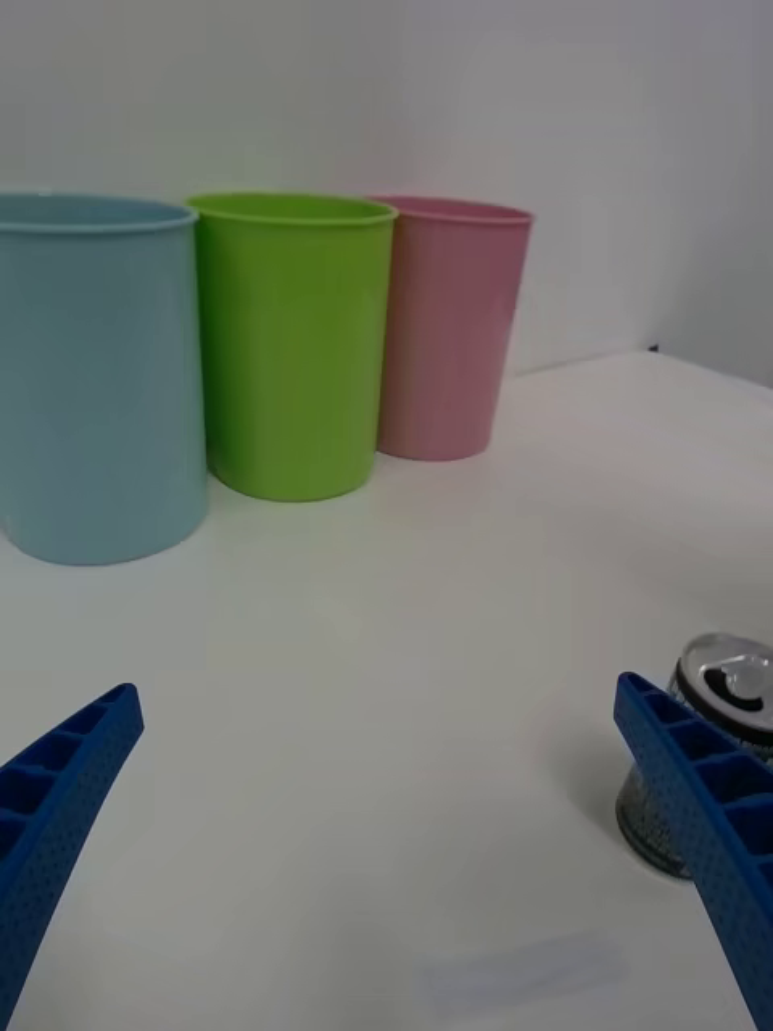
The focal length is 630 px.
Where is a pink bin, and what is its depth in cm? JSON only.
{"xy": [454, 284], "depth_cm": 53.3}
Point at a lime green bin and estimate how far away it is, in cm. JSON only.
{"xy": [293, 316], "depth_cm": 45.2}
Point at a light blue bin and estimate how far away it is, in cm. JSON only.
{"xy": [103, 416], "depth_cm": 39.4}
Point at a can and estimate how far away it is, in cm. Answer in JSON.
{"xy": [733, 685], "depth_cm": 24.8}
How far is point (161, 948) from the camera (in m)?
0.245
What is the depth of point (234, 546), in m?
0.476
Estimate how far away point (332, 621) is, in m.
0.414
